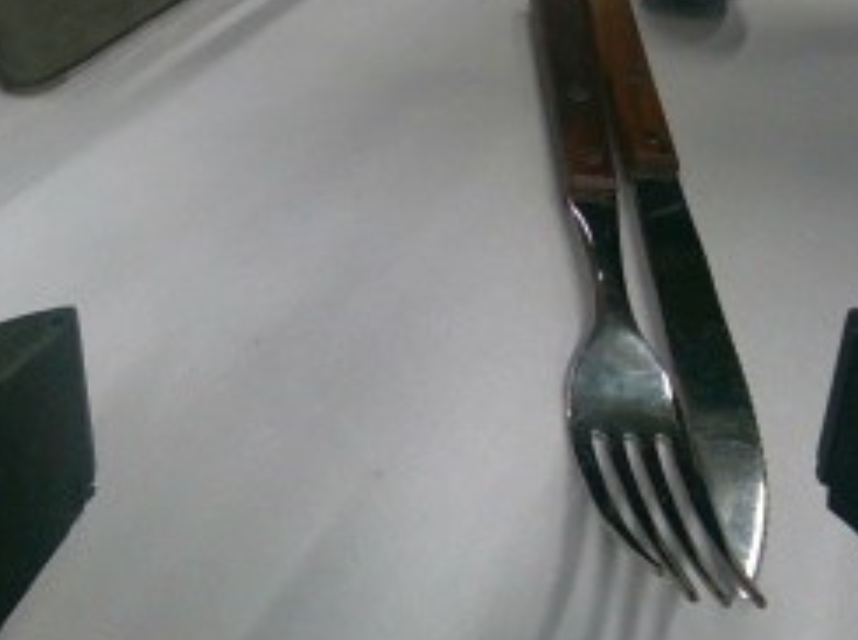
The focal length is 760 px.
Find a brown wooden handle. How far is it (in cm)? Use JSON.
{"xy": [558, 8], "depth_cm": 24.1}
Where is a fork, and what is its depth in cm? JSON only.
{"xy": [628, 438], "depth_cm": 15.0}
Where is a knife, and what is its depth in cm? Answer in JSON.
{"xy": [712, 393], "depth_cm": 15.5}
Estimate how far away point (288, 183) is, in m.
0.20
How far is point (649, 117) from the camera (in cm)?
20.7
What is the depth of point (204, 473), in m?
0.15
